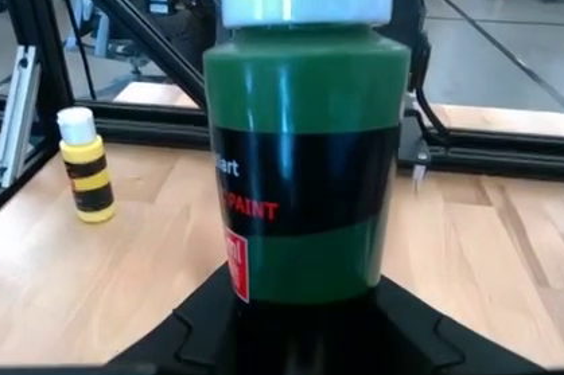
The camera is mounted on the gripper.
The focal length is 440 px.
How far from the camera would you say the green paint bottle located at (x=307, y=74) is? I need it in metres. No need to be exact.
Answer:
0.06
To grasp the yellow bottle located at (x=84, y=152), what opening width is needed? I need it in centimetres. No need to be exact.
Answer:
3
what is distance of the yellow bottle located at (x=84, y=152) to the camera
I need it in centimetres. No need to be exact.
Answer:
36
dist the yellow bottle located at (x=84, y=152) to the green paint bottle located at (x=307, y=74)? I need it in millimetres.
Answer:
333
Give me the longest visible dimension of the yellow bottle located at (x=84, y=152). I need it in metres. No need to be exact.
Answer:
0.10
